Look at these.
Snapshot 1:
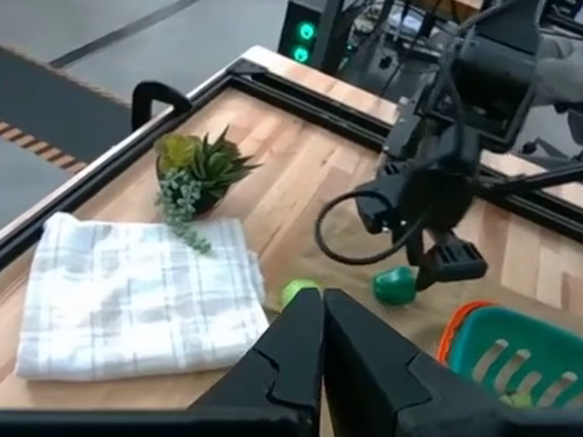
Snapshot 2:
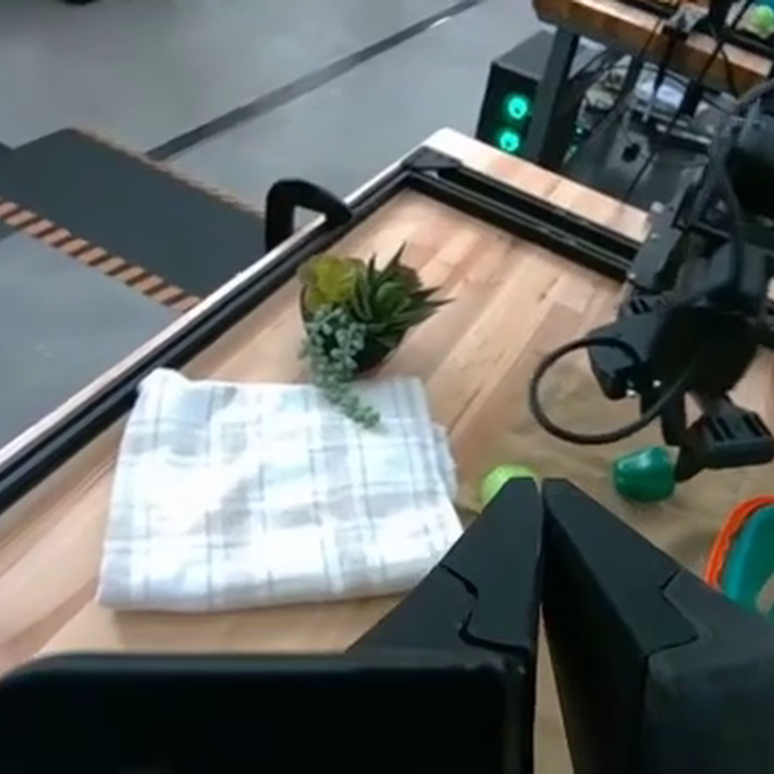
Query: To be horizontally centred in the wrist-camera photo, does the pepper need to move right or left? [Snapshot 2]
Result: Left
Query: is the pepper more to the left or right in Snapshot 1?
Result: Right
